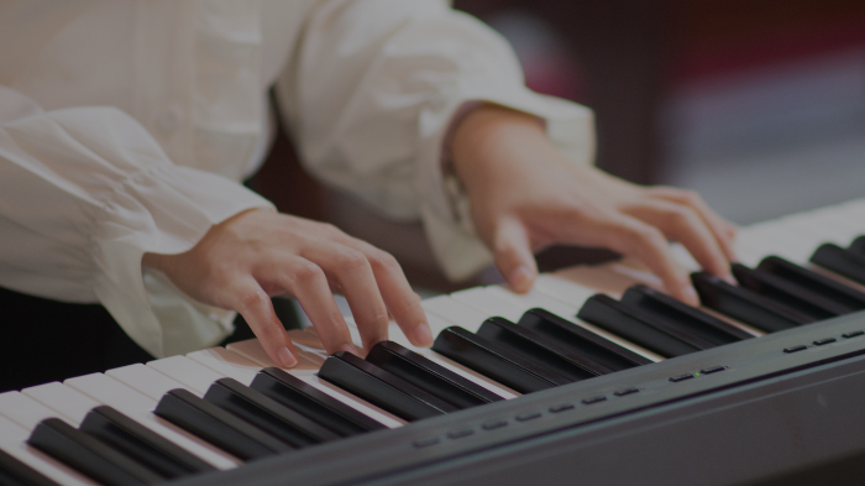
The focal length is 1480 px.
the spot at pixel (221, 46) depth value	111 centimeters
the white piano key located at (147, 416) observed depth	81 centimeters
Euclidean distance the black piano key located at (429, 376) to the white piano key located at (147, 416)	16 centimeters
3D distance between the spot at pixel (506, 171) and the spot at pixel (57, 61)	34 centimeters
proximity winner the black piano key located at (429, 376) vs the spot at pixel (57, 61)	the black piano key located at (429, 376)
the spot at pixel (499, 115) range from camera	120 centimeters
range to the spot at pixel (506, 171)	114 centimeters
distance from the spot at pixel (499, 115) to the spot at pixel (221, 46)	23 centimeters
